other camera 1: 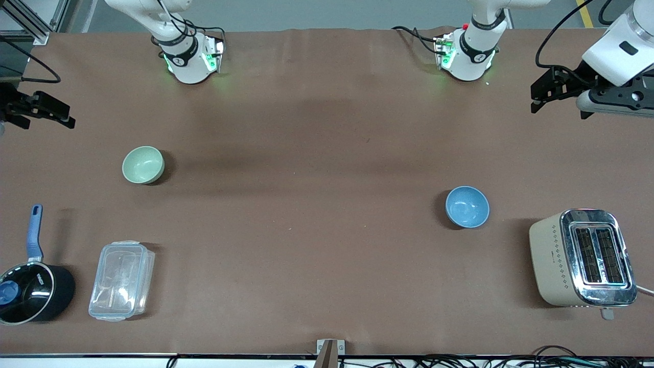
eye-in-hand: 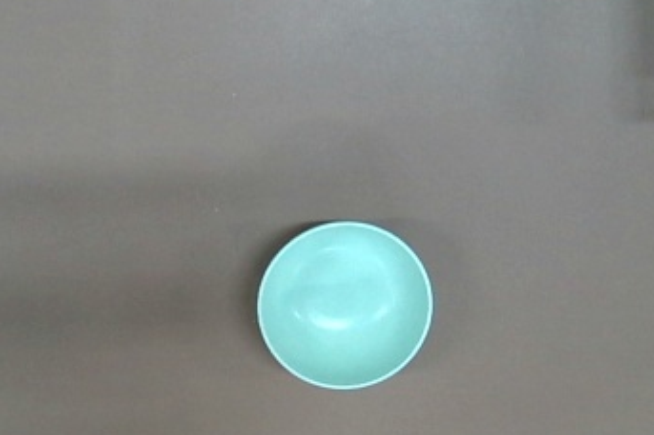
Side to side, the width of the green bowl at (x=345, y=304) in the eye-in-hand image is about 14.1 centimeters.
